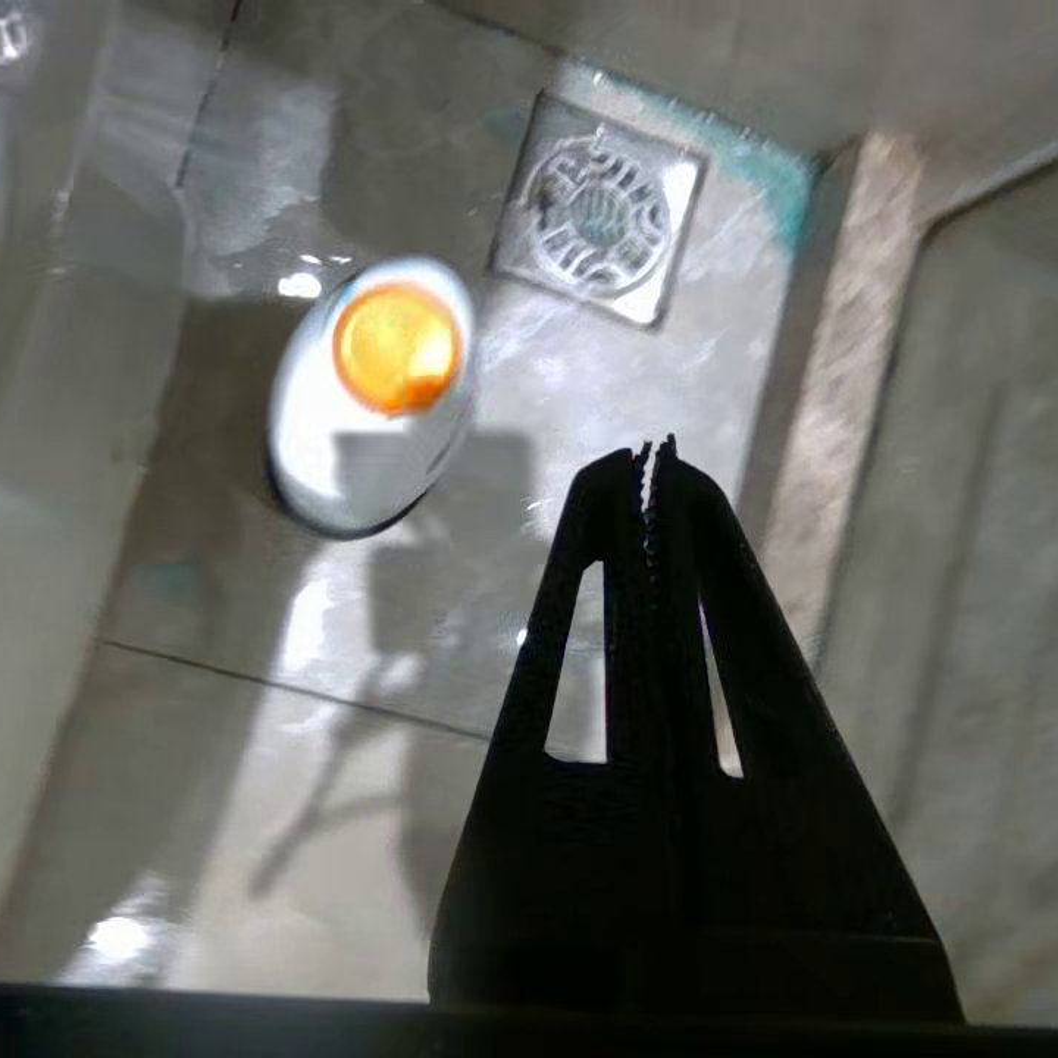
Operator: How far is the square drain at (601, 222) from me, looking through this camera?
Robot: Somewhere near 53cm.
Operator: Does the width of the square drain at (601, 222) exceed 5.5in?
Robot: no
